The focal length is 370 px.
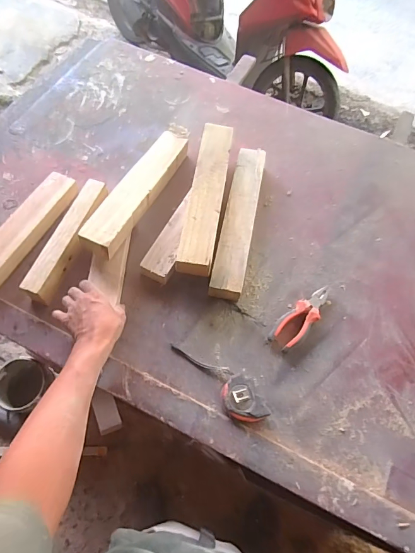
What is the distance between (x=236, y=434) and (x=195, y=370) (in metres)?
0.130

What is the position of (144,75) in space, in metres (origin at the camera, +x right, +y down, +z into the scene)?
(-0.177, -0.561, 1.036)

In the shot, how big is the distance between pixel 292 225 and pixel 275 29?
158.5 centimetres

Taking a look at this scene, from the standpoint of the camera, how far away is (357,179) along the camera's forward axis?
35.26 inches

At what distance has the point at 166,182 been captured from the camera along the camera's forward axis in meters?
0.829

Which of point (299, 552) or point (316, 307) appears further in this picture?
point (299, 552)

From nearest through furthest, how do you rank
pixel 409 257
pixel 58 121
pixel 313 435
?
pixel 313 435, pixel 409 257, pixel 58 121

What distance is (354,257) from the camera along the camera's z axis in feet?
2.619

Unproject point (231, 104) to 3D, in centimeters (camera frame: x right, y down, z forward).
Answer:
(6.6, -46.8, 100.6)

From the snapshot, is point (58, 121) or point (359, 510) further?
point (58, 121)

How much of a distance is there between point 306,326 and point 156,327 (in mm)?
284

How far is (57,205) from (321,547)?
137.9cm

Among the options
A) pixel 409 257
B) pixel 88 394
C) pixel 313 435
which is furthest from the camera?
pixel 409 257

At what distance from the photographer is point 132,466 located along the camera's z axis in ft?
4.376

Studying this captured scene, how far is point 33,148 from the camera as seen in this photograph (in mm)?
884

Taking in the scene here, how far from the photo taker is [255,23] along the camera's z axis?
6.222ft

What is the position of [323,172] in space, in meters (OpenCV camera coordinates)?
(0.280, -0.251, 0.893)

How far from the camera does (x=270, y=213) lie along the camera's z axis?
2.759ft

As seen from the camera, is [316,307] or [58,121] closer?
[316,307]

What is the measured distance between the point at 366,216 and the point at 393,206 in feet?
0.214

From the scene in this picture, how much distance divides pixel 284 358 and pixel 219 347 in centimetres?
12.1

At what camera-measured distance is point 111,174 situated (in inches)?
33.80

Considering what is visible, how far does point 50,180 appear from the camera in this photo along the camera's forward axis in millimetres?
800
